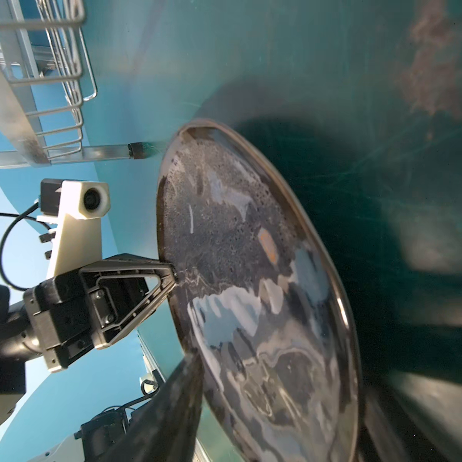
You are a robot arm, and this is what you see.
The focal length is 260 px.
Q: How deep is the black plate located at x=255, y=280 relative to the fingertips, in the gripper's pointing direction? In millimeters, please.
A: around 20 mm
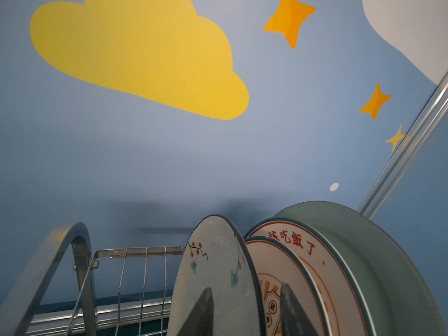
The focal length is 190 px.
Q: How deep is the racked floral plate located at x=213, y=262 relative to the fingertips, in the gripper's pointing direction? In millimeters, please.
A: around 66 mm
